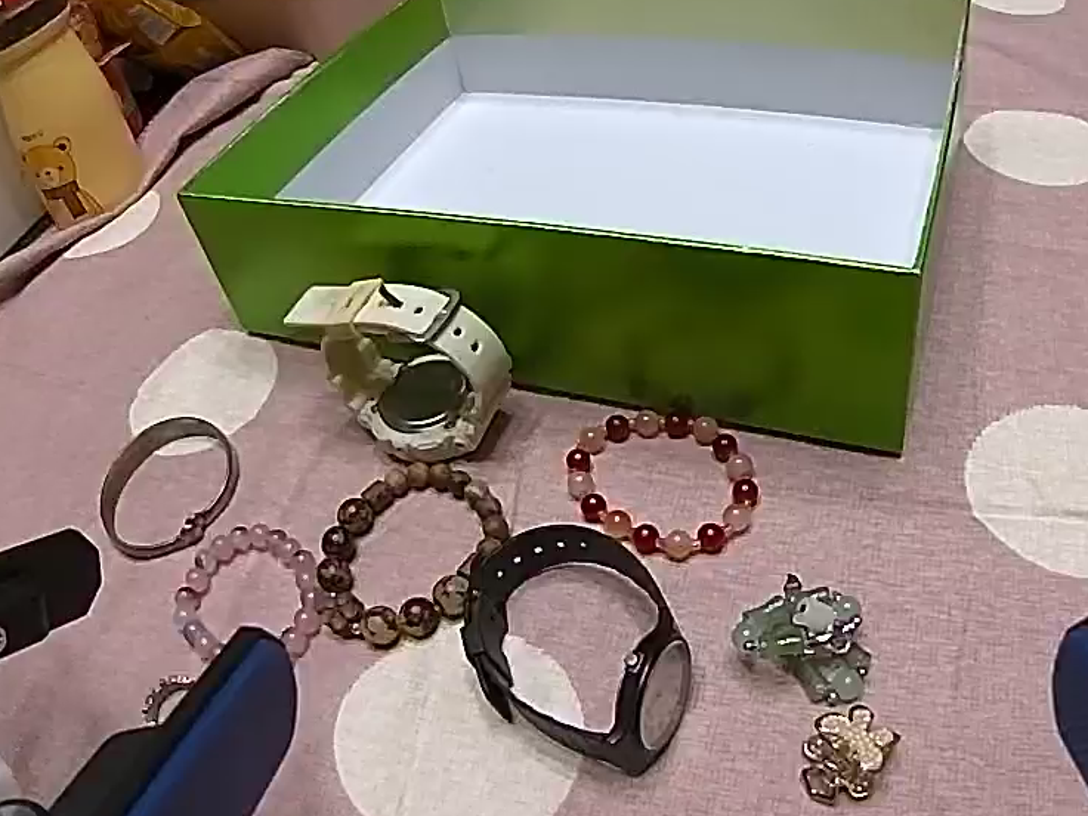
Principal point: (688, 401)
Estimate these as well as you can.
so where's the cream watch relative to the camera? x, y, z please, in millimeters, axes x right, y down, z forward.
(-85, 13, 297)
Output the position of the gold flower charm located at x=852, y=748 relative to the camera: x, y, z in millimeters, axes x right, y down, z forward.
(42, 92, 204)
